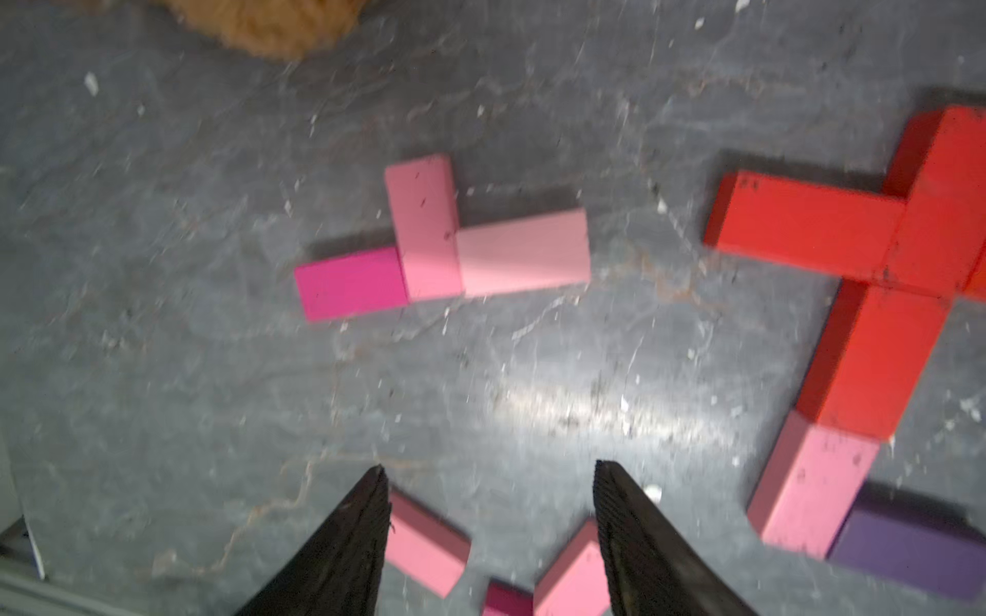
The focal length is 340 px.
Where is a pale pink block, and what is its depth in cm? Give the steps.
Location: (529, 253)
Edges: (460, 263), (588, 245)
Size in the image = sqrt((588 - 460)**2 + (263 - 245)**2) = 129 px
Physical size ~ 5.9 cm
Distance from the camera = focal length * physical size / size in the image = 340 * 5.9 / 129 = 15.6 cm
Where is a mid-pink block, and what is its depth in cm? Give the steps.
Location: (819, 463)
Edges: (782, 548), (835, 429)
Size in the image = sqrt((835 - 782)**2 + (548 - 429)**2) = 130 px
Physical size ~ 6.0 cm
Distance from the camera = focal length * physical size / size in the image = 340 * 6.0 / 130 = 15.7 cm
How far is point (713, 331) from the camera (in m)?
0.16
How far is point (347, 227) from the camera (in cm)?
18.6
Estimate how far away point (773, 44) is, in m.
0.14
